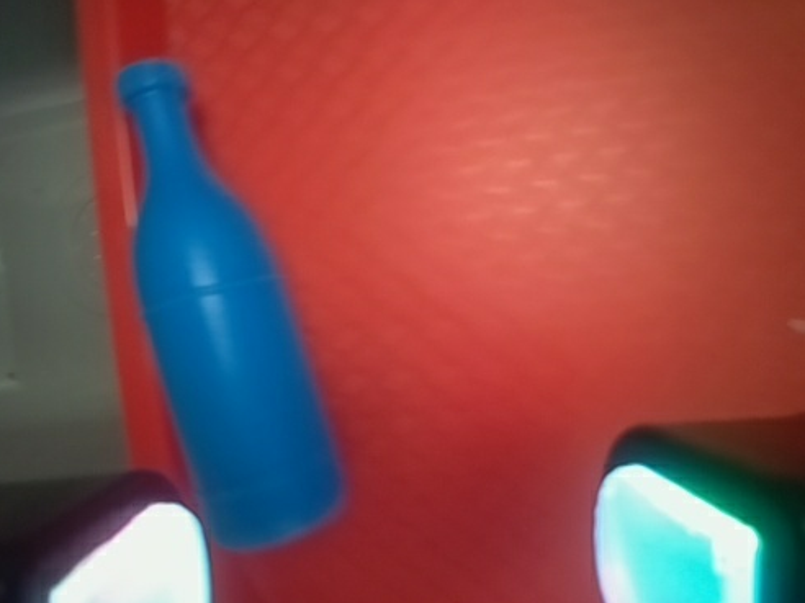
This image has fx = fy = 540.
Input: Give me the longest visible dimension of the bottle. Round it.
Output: Roughly 4 inches.
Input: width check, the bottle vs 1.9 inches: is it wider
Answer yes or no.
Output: no
